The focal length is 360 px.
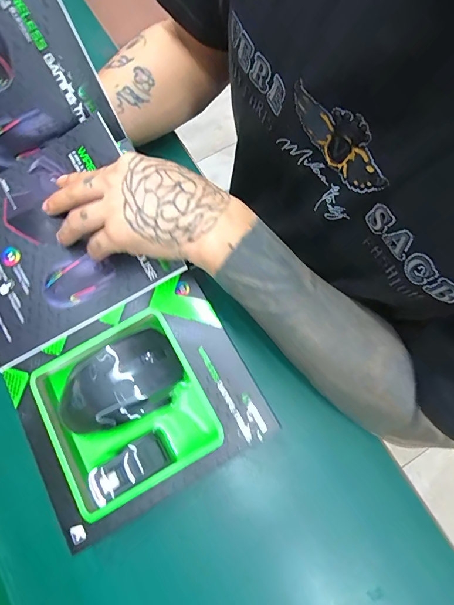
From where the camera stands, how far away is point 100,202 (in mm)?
264

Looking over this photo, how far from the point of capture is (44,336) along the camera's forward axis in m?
0.307

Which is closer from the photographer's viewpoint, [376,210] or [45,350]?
[376,210]

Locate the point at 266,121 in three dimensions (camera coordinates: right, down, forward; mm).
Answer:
(27, -128, 252)

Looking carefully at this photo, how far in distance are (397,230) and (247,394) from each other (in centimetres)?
16.6

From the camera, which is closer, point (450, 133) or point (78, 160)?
point (450, 133)

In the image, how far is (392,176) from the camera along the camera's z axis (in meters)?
0.194

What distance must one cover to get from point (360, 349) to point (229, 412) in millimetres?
113

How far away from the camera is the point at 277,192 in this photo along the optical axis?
0.972 ft

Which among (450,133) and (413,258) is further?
(413,258)

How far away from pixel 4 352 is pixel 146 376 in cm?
12.1

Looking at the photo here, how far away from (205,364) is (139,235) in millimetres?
117

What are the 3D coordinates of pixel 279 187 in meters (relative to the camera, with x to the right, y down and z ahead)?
(0.043, -0.094, 0.291)

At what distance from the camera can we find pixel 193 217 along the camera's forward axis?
0.824 ft

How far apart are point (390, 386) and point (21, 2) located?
16.08 inches

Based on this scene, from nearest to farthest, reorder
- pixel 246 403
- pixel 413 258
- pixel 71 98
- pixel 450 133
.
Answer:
1. pixel 450 133
2. pixel 413 258
3. pixel 246 403
4. pixel 71 98

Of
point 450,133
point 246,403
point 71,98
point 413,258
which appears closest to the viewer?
point 450,133

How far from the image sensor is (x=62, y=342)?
31.0 centimetres

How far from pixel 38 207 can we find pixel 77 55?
136 millimetres

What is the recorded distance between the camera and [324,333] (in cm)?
26.0

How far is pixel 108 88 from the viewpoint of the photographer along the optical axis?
0.359 metres

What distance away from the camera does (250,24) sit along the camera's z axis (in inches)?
8.94

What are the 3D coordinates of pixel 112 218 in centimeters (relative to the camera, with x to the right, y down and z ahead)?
(-8.1, -6.0, 25.6)
